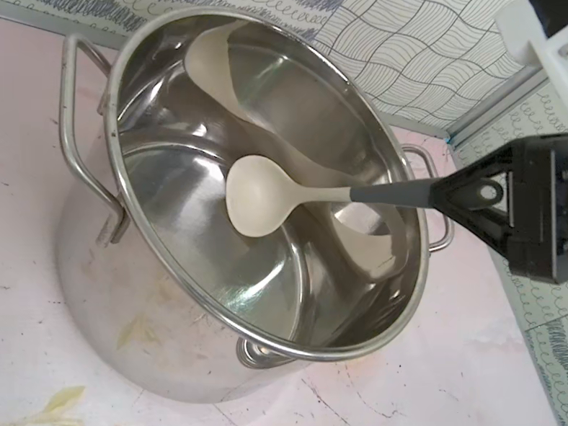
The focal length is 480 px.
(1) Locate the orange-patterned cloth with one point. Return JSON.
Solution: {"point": null}
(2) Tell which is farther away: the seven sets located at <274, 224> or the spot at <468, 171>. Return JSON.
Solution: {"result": null}
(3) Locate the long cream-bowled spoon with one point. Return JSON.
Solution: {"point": [257, 194]}
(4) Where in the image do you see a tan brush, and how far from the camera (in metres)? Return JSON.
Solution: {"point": null, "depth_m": null}
